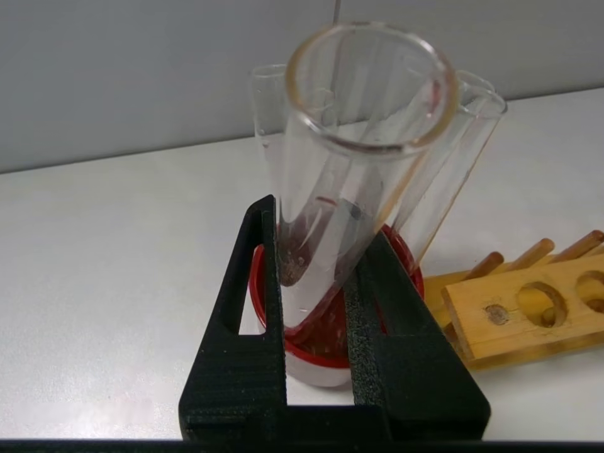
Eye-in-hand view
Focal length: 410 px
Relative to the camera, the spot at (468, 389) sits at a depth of 7.2 cm.
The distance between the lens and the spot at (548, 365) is 27.6 cm.
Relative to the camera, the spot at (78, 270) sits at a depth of 29.6 cm.
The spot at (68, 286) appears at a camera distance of 28.9 cm.
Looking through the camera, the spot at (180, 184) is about 33.9 cm away.
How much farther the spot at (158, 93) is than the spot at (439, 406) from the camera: 23.1 cm.
